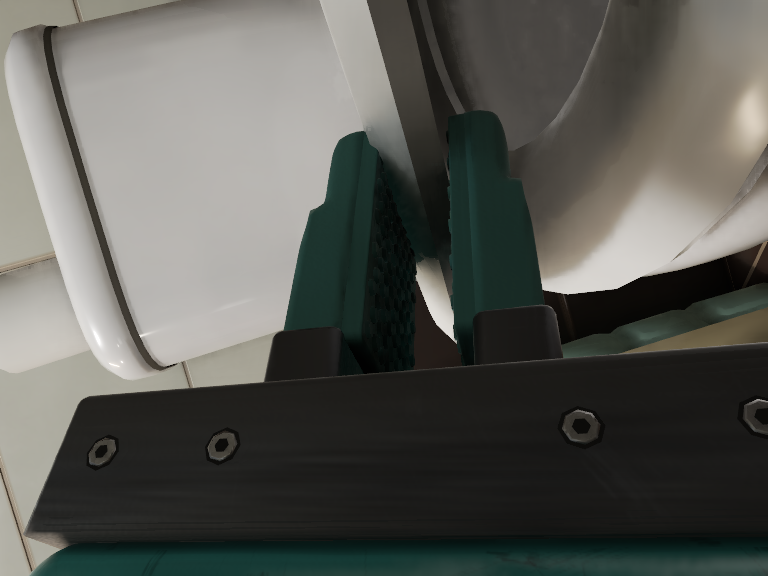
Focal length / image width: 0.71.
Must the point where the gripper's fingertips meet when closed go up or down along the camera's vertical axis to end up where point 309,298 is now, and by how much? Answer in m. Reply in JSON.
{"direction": "down", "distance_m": 0.025}

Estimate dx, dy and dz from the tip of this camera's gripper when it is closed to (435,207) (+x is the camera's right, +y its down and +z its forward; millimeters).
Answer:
(0, 7, -18)

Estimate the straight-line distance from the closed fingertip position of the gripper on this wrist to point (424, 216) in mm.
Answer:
19

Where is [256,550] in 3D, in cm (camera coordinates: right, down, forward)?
(-1.4, 3.0, 6.2)

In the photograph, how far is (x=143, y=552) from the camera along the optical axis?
0.215 feet

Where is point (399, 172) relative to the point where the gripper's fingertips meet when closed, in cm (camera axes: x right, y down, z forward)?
(-0.8, 0.0, -1.9)

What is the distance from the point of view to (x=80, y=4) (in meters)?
0.699

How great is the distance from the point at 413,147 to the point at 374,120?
1.0 centimetres

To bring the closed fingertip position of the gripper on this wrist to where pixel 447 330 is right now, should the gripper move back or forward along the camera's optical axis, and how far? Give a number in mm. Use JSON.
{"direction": "forward", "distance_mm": 57}

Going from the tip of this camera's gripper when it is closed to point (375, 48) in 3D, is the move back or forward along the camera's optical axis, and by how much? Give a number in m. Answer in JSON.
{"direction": "back", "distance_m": 0.040}

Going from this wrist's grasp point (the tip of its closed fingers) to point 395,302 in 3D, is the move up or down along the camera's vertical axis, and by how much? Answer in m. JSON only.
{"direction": "down", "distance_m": 0.026}

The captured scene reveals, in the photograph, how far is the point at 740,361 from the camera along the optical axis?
6.0 cm

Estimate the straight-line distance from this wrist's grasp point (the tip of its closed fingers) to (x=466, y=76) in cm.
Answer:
32.0

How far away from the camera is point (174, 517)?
66 millimetres

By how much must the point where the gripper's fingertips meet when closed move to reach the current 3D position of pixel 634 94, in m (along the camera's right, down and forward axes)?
(0.058, -0.030, 0.024)

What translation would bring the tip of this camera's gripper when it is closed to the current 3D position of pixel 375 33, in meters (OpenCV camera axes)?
(-0.012, -0.017, -0.042)

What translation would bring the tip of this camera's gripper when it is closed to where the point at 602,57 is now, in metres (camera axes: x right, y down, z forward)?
(0.053, -0.044, 0.034)

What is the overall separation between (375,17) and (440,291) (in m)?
0.071

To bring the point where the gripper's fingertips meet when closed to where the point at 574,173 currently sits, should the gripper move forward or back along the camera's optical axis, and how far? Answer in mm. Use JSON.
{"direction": "forward", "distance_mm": 72}
